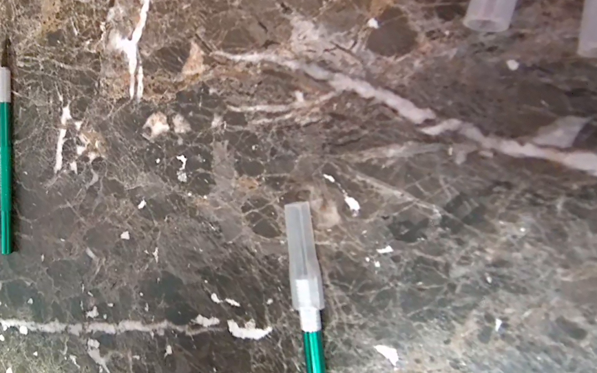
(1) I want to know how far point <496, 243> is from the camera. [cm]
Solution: About 18.7 cm.
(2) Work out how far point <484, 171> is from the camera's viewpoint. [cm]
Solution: About 18.6 cm.
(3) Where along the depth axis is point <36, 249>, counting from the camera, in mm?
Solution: About 262 mm.
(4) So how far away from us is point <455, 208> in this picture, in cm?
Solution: About 18.9 cm.
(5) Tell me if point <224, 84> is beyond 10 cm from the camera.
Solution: Yes.
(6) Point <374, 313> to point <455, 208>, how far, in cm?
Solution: About 4.7 cm.
